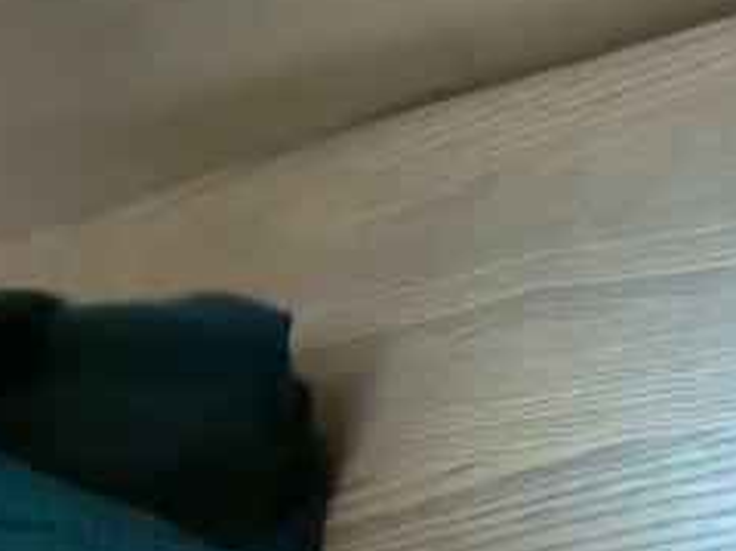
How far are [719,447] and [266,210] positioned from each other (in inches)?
14.34

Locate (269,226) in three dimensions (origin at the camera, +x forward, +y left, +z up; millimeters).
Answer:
(725, 69, 34)

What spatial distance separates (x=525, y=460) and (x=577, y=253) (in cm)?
13.0

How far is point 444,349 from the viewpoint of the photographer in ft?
2.022

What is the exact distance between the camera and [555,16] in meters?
0.630

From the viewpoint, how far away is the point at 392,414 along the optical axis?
2.018ft

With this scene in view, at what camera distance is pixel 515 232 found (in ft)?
2.060

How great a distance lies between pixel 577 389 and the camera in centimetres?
56.5

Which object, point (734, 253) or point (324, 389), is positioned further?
point (324, 389)

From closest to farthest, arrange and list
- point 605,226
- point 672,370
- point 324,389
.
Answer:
point 672,370, point 605,226, point 324,389

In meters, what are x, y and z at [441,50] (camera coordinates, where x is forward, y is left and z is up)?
(0.654, -0.048, 0.142)

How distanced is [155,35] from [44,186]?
0.686 ft

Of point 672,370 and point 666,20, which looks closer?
point 672,370

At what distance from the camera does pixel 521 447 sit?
566mm

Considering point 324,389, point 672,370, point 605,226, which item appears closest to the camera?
point 672,370

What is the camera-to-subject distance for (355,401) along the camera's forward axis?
632mm

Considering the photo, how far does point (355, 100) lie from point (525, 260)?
0.565ft

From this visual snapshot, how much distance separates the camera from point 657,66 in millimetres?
629

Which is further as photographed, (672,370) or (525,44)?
(525,44)

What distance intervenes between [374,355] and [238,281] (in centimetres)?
13.2

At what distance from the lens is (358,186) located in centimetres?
70.1

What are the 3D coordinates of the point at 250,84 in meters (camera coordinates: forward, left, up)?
(0.681, 0.076, 0.124)

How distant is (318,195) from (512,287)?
0.173 meters
